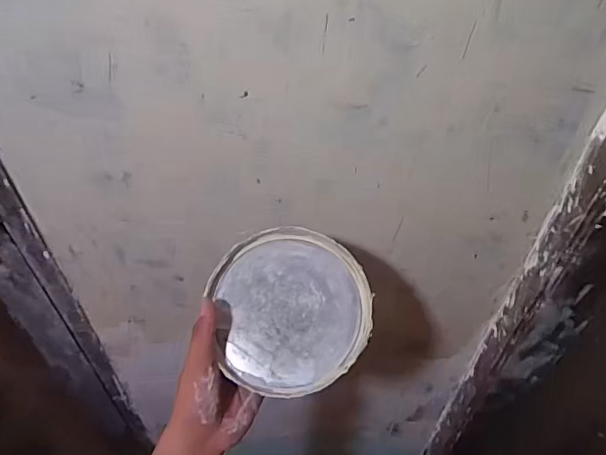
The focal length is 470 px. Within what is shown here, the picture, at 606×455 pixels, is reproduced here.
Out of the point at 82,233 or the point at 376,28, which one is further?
the point at 82,233

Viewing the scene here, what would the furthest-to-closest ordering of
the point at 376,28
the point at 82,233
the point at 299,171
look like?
the point at 82,233, the point at 299,171, the point at 376,28

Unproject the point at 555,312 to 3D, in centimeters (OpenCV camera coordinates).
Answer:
(30.9, 10.3, 56.7)

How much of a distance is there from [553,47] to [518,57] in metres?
0.03

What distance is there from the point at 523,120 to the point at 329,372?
11.61 inches

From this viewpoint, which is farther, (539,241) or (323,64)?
(539,241)

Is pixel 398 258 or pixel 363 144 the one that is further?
pixel 398 258

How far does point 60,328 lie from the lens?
27.44 inches

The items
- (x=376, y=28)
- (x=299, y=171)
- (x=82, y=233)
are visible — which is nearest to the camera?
(x=376, y=28)

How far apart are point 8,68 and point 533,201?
1.699ft

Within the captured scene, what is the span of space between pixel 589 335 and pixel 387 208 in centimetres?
32.1

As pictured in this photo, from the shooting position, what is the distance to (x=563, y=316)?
1.879 ft

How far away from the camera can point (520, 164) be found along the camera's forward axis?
1.548ft

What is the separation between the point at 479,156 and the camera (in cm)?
46.8

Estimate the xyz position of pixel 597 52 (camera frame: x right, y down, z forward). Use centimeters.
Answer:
(25.1, -14.9, 39.2)

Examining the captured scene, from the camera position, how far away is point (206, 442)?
40.6cm

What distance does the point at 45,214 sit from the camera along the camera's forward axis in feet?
1.72

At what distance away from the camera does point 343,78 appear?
412 millimetres

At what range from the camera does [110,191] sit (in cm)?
50.1

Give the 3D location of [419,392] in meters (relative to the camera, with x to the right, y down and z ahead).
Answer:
(0.209, 0.295, 0.837)

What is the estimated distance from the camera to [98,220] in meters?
0.53

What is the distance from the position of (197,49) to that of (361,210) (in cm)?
23.5

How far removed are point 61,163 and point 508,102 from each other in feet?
1.41
